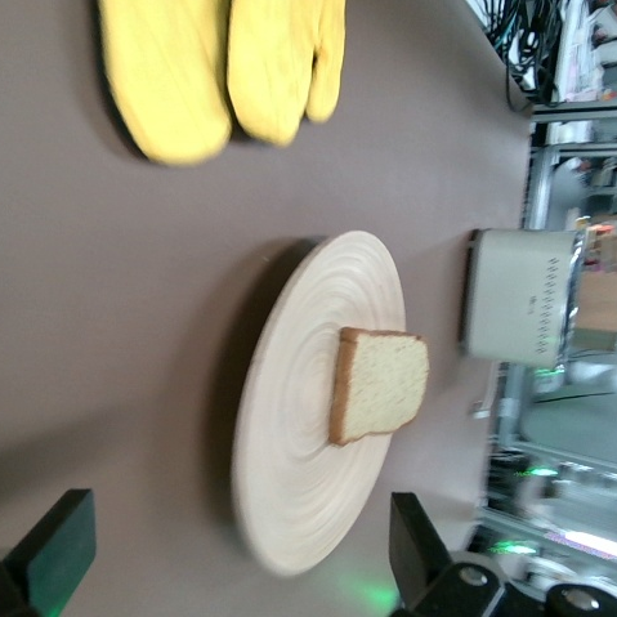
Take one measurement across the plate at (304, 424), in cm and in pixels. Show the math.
Real size ≈ 29.1 cm
Opposite edges: (289, 575), (346, 232)
Size in pixels = √((346 − 289)² + (575 − 232)²) = 348 px
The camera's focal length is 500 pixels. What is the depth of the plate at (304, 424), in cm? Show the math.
Distance from the camera = focal length × real size / size in pixels = 500 × 29.1 / 348 = 41.8 cm
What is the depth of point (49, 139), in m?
0.22
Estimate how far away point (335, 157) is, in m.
0.44
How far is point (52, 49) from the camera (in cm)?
21.6
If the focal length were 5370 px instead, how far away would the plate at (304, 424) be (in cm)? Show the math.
Distance from the camera = focal length × real size / size in pixels = 5370 × 29.1 / 348 = 449.0 cm
